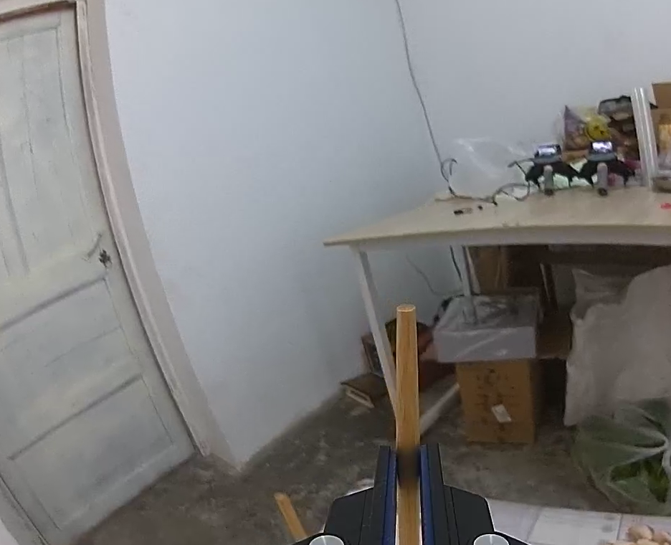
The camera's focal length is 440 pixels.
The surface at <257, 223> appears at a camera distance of 5 feet.
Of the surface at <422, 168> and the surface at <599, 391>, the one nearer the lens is the surface at <599, 391>.
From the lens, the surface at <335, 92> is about 6 feet away.
